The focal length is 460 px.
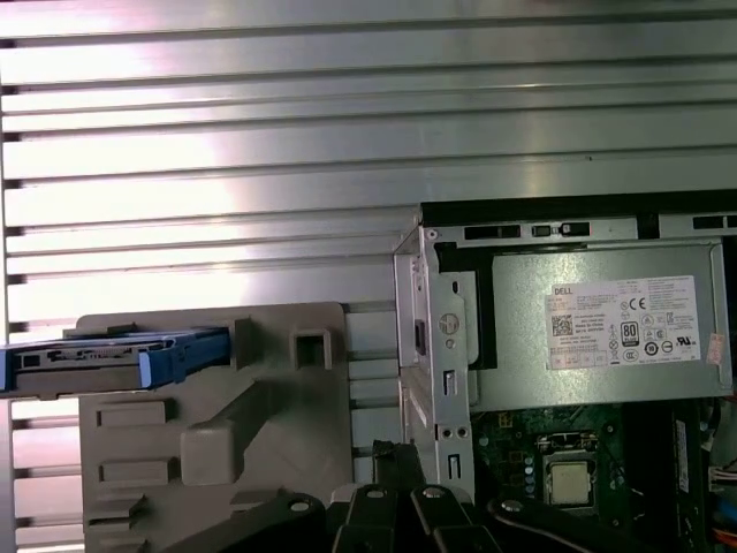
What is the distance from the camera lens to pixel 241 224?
379 millimetres

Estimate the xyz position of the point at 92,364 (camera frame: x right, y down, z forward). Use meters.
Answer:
(-0.135, 0.040, 0.221)

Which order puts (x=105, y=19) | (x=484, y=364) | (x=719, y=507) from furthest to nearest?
1. (x=105, y=19)
2. (x=719, y=507)
3. (x=484, y=364)

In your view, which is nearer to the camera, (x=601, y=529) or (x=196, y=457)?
(x=601, y=529)

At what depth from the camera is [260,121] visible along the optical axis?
0.383 meters

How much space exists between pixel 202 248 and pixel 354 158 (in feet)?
0.484

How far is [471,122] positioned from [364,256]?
147 millimetres

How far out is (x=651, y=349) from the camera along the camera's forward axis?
8.82 inches

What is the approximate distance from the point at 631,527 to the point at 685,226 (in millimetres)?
268

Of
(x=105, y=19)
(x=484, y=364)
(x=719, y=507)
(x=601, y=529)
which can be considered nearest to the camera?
(x=601, y=529)

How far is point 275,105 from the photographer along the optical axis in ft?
1.258

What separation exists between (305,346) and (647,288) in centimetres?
23.4

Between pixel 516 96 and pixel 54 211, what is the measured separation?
0.403 metres

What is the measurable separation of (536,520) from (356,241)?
29.7 cm

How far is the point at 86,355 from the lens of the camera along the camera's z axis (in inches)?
8.75

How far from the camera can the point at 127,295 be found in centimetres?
37.5

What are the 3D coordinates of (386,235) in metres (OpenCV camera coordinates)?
(0.015, -0.039, 0.382)

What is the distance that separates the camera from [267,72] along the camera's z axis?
0.384 m

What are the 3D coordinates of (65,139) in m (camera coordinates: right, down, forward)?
(-0.256, -0.120, 0.379)

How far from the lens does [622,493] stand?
358 millimetres

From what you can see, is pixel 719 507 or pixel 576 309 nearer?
pixel 576 309

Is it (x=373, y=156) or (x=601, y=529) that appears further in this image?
(x=373, y=156)

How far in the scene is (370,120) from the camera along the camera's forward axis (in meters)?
0.385
